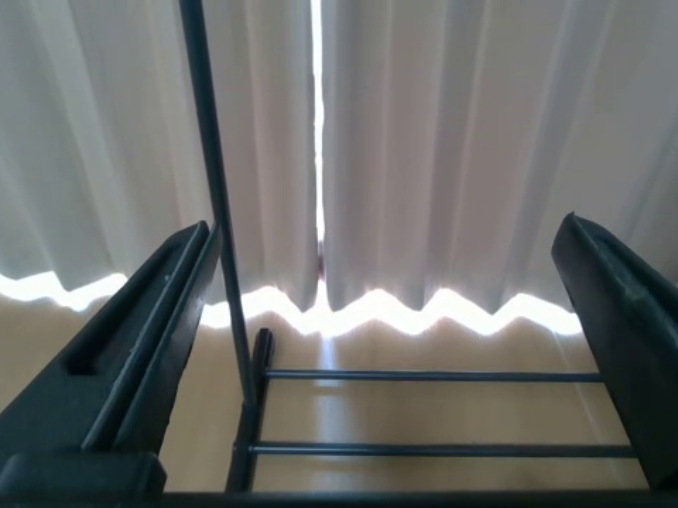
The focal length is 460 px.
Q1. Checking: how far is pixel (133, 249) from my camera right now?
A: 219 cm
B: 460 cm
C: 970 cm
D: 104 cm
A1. D: 104 cm

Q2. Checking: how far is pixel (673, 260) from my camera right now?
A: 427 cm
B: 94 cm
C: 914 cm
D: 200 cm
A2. B: 94 cm

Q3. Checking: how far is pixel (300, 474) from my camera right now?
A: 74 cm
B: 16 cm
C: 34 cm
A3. A: 74 cm

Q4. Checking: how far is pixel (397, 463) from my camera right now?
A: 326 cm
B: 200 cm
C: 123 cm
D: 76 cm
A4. D: 76 cm

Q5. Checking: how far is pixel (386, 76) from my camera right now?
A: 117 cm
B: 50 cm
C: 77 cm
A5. C: 77 cm

